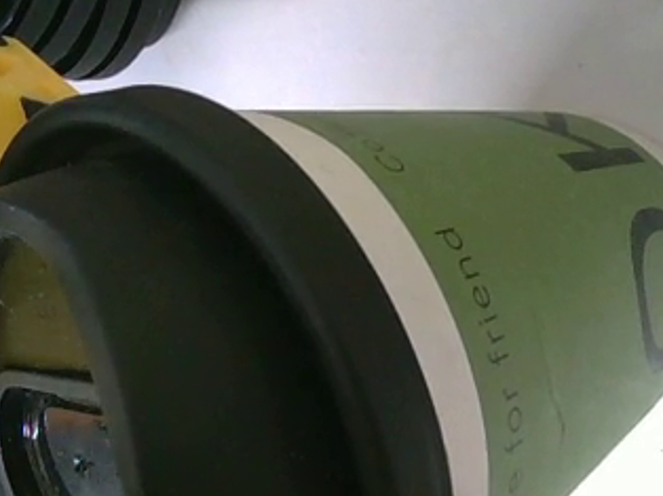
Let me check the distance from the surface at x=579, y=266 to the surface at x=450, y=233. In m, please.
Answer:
Straight-line distance, the surface at x=579, y=266 to the surface at x=450, y=233: 0.026 meters.
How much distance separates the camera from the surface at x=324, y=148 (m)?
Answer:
The estimated depth of the surface at x=324, y=148 from the camera is 0.099 meters.
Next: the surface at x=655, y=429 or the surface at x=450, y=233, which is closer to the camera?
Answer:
Between the surface at x=655, y=429 and the surface at x=450, y=233, the one that comes first in depth is the surface at x=450, y=233.
